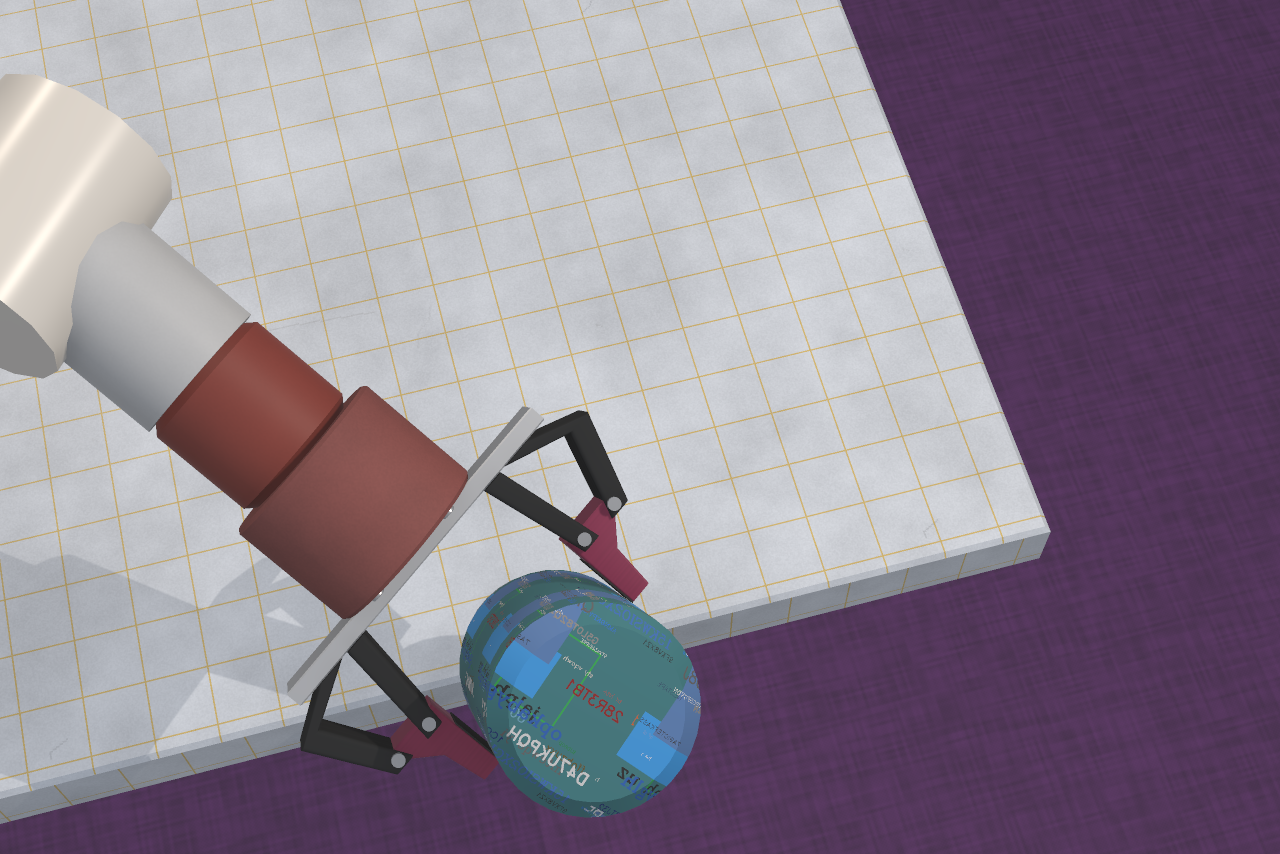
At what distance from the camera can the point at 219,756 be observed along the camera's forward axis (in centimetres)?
75.8

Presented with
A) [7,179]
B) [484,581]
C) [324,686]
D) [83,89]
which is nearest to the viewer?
[7,179]

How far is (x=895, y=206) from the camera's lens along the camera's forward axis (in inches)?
33.45

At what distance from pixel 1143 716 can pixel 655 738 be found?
0.941 meters

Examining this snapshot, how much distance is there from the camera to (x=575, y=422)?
0.646m

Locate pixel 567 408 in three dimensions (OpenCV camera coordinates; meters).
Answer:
(-0.029, -0.007, 0.807)

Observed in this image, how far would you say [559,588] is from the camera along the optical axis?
0.646 metres

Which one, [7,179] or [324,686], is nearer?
[7,179]

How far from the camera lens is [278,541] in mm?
622

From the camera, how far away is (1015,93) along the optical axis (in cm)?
172.2

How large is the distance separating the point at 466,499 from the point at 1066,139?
116.9cm

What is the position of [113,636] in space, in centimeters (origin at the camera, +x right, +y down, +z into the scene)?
(-20.1, 8.0, 76.4)

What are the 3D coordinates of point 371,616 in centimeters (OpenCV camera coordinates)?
(-8.6, 6.0, 63.7)

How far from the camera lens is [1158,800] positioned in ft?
4.716

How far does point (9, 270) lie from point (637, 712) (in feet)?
0.746

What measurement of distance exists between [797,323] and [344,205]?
7.86 inches

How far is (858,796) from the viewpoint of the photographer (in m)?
1.441

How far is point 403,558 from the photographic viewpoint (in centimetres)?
61.8

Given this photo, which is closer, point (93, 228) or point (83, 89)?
point (93, 228)

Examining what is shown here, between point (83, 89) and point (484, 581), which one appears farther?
point (83, 89)

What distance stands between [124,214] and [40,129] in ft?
0.116

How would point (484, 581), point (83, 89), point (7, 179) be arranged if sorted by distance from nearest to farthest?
point (7, 179) < point (484, 581) < point (83, 89)

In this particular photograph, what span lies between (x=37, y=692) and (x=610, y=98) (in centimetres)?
34.7
